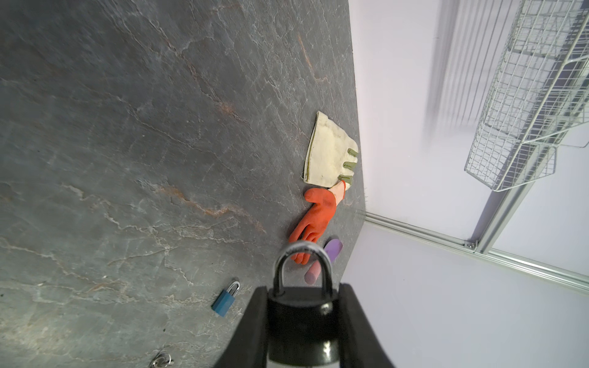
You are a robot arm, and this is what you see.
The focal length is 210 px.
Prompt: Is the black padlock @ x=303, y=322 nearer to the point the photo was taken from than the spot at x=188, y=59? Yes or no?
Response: yes

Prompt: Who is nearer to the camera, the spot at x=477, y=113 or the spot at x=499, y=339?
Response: the spot at x=477, y=113

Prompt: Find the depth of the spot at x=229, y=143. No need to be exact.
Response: 244 mm

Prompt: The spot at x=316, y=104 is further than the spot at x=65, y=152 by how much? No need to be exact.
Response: 249 mm

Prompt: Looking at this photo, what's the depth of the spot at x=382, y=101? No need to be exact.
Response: 550 mm

